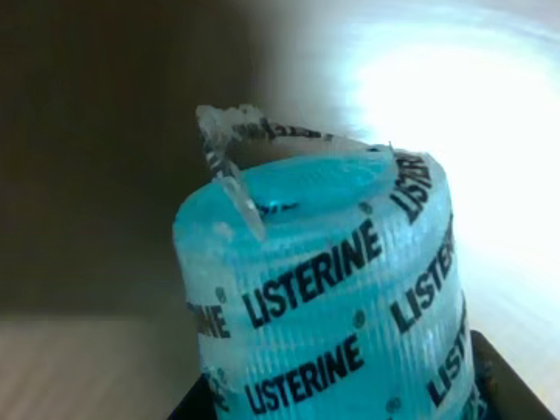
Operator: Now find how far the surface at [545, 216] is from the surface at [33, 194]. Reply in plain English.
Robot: Best guess: 11 cm.
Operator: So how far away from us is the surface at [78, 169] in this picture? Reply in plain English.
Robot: Roughly 9 cm from the viewpoint.
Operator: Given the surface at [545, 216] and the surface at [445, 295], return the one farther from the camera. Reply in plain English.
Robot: the surface at [545, 216]
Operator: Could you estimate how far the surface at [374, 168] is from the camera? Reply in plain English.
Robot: About 7 cm from the camera.
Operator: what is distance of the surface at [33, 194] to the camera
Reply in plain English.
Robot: The camera is 9 cm from the surface at [33, 194].
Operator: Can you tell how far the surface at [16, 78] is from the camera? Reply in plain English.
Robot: Roughly 8 cm from the viewpoint.
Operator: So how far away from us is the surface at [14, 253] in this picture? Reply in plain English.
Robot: Around 10 cm.
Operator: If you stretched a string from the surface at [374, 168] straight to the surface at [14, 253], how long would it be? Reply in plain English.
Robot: They're about 7 cm apart.
